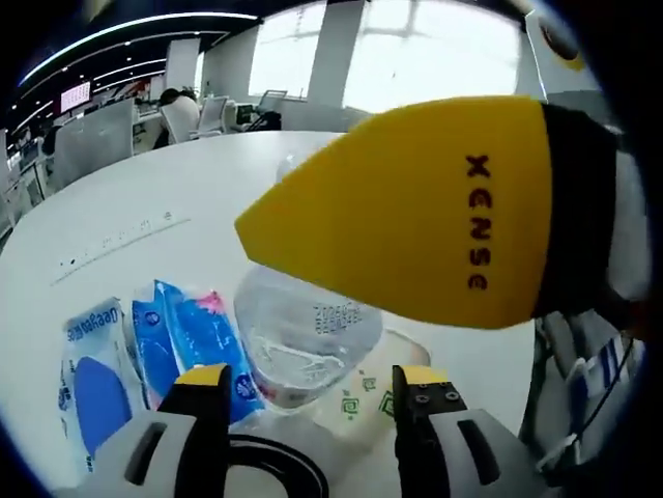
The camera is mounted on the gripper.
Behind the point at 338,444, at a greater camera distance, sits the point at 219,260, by 0.120 meters.
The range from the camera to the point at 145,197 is 0.340 meters.
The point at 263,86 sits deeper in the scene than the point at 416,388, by 2.719 meters.
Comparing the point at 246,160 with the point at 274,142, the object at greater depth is the point at 274,142.
